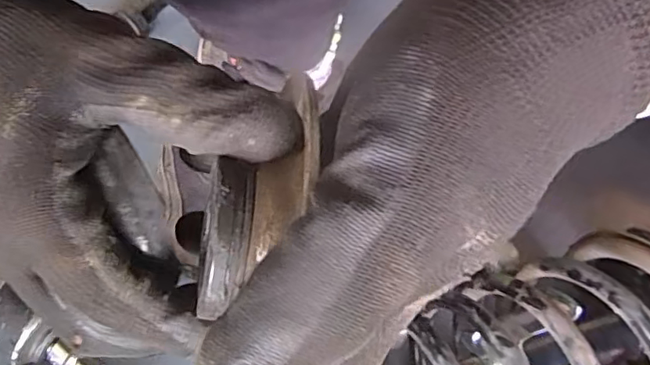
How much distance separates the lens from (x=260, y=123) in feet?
0.545

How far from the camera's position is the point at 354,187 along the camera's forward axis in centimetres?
12.0

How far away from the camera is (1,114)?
0.155m

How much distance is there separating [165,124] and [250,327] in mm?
79

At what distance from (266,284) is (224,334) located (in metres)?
0.014

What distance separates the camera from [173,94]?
166 millimetres

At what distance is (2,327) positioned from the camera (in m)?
0.377

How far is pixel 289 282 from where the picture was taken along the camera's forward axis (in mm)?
114

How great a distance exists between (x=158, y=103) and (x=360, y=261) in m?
0.084

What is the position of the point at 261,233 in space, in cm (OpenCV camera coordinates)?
(-1.7, 1.4, 15.7)

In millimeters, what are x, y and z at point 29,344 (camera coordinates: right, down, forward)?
(-213, 117, 383)

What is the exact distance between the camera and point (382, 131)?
122mm

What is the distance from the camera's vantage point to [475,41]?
13.0 centimetres

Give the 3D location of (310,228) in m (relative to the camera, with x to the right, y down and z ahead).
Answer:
(-0.003, 0.009, 0.116)

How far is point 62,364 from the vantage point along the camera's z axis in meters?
0.396
